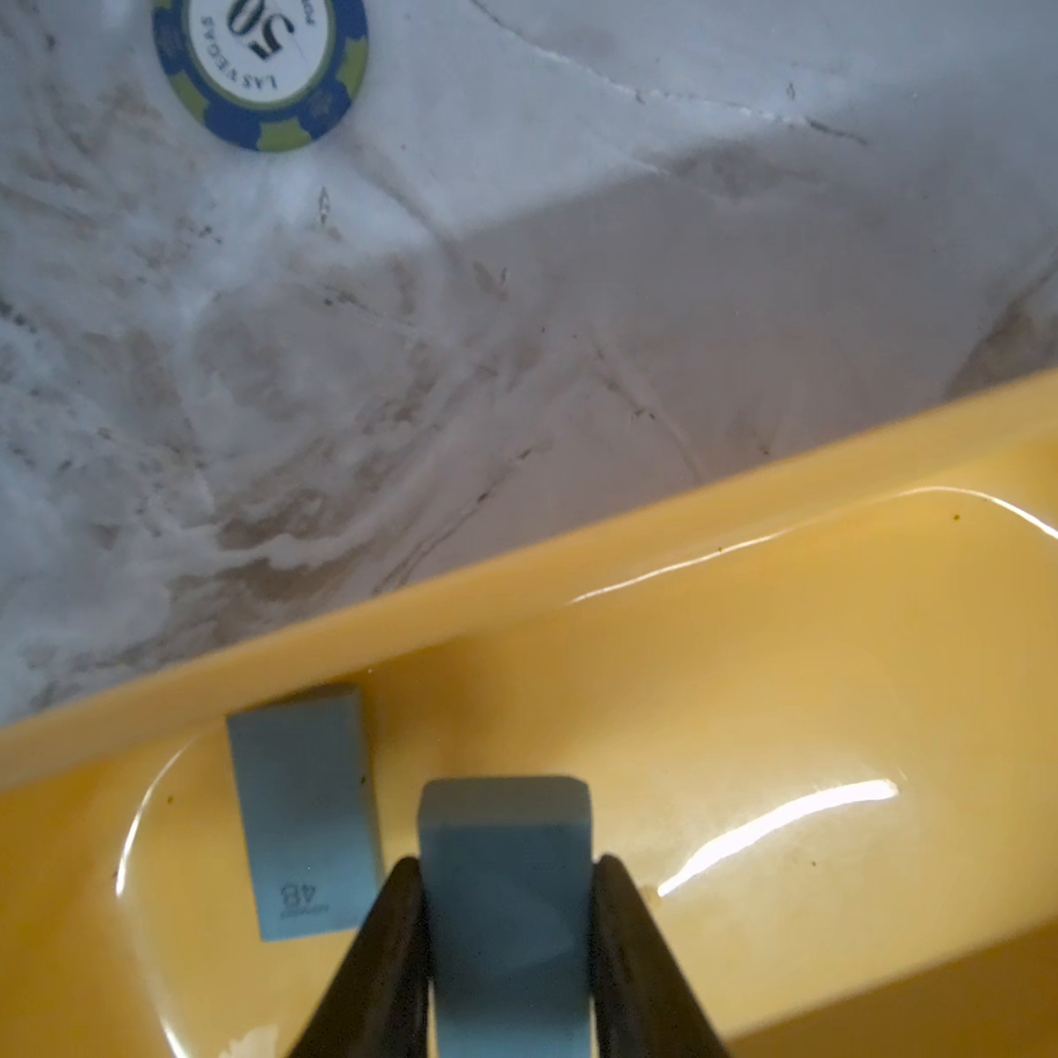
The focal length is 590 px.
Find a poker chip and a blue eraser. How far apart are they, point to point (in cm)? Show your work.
Poker chip: pixel (261, 64), depth ≈ 11.1 cm
Blue eraser: pixel (502, 821), depth ≈ 8.2 cm
Gap across the image ≈ 12.9 cm
Depth gap = 11.1 − 8.2 = 2.9 cm
Straight-line distance = √(gap across the image² + depth gap²) = √(12.9² + 2.9²) = 13.2 cm
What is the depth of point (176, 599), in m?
0.12
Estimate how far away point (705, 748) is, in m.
0.12
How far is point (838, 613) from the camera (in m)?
0.12
